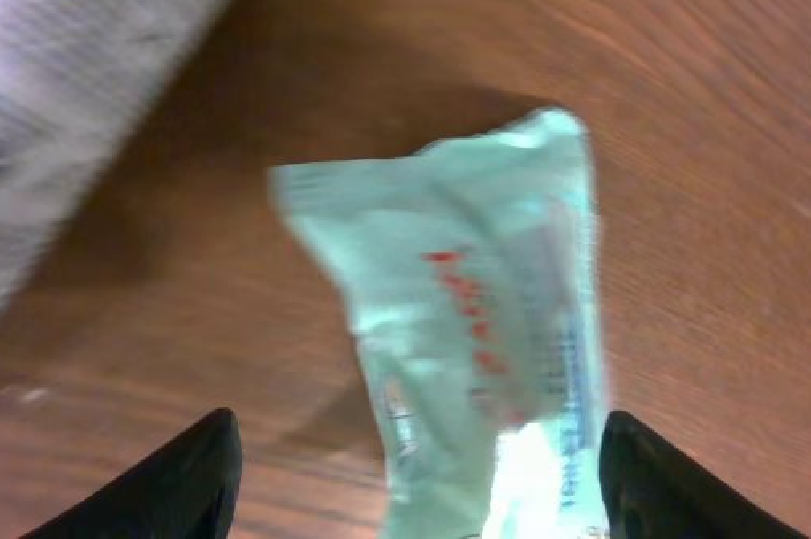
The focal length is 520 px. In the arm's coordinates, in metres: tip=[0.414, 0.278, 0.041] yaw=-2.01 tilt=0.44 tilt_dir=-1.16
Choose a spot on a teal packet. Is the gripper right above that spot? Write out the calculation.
Teal packet: at (461, 305)
Going straight down, the gripper lands at: (364, 362)
Offset right in the picture ≈ 0.024 m
Offset up in the picture ≈ 0.016 m
Picture right, in the arm's axes = (cos(yaw), sin(yaw)) = (cos(-2.01), sin(-2.01)) = (-0.425, -0.905)
Picture up, in the arm's axes = (-sin(yaw), cos(yaw)) = (0.905, -0.425)
Move = offset right * picture right + offset up * picture up = 0.024 * (-0.425, -0.905) + 0.016 * (0.905, -0.425) = (0.004, -0.029) m
Target = tip + move = (0.414, 0.278) + (0.004, -0.029) = (0.418, 0.249) m
Length of the move = sqrt(0.004^2 + (-0.029)^2) = 0.029 m
Lined up (within 0.02 m)? 0.029 >= 0.02, so no
